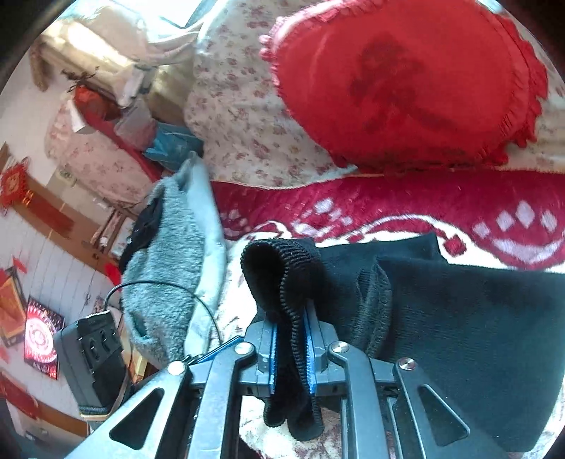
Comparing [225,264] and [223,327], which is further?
[225,264]

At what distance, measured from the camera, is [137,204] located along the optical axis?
1.273 metres

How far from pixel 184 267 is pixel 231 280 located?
11.8cm

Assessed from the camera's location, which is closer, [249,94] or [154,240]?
[154,240]

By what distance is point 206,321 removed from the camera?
35.3cm

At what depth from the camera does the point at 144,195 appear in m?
1.235

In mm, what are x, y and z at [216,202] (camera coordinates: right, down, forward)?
(-164, -117, 508)

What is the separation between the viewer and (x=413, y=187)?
226mm

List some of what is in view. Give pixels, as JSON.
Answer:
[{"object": "pants", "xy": [283, 279]}]

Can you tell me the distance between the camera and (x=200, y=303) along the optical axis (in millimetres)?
379

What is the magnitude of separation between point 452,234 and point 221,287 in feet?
1.238

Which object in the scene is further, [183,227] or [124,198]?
[124,198]

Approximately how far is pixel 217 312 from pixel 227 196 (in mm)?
280

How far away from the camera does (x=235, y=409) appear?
0.054m

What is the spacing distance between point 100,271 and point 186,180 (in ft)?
4.840

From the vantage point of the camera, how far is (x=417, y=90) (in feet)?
0.528

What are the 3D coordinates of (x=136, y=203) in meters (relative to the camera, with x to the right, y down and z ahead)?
(-1.054, -0.335, 1.268)

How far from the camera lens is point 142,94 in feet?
2.192
